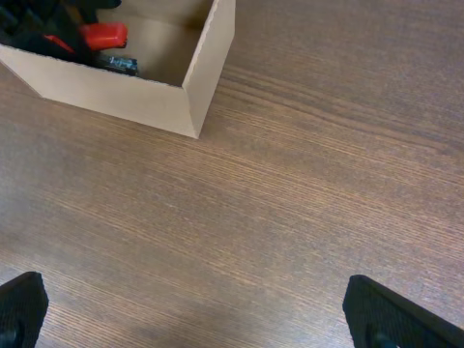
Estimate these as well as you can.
axial distance tip to the box near (181,29) ... 333 mm
offset from gripper axis to the box near (181,29) ... 20 mm to the left, 72 mm up
